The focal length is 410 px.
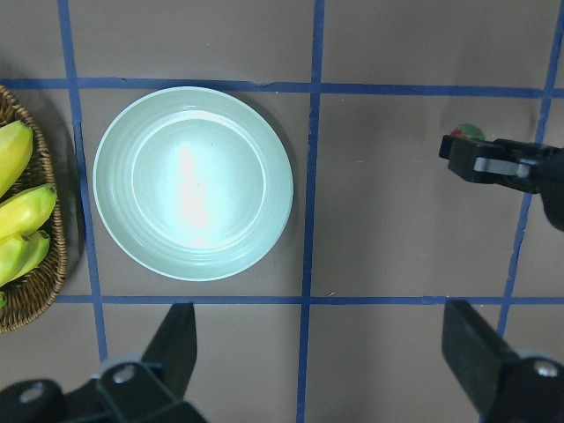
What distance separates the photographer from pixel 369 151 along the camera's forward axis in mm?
429

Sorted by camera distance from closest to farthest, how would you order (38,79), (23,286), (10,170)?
1. (10,170)
2. (38,79)
3. (23,286)

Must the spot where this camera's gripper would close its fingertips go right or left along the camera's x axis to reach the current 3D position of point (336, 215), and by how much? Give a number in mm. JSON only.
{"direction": "right", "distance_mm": 40}

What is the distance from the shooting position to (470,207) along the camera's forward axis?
0.45 m

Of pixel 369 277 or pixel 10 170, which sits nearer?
pixel 10 170

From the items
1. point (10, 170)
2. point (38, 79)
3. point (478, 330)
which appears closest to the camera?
point (478, 330)

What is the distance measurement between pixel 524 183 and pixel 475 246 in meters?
0.22

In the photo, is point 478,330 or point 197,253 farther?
point 197,253

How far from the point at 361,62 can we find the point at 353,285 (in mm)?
241

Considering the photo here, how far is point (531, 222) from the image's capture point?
1.506 ft

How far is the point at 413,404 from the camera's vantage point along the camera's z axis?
20.68 inches

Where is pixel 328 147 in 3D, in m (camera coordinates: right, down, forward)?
(0.040, -0.065, 0.426)

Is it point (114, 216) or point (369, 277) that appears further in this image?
point (369, 277)

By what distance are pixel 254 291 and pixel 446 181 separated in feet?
0.80

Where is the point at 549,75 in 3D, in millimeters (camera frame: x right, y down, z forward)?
(262, -136, 413)

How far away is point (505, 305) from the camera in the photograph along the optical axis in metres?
0.49

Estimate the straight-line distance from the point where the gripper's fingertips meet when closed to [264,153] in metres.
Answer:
0.28

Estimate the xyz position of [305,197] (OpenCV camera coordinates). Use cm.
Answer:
(1.7, -1.3, 44.1)

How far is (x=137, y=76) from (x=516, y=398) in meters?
0.41

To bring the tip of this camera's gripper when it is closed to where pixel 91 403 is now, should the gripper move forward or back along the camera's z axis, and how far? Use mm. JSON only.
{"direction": "back", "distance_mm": 63}

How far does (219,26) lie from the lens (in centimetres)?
38.9

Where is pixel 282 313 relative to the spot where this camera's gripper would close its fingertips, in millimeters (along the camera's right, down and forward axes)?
(-19, 82, 321)

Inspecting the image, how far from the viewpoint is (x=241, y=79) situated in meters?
0.40

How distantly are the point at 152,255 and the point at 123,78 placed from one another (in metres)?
0.18

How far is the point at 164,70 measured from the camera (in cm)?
39.9

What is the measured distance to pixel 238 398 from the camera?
51.2 cm

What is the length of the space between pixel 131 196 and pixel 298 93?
199 mm
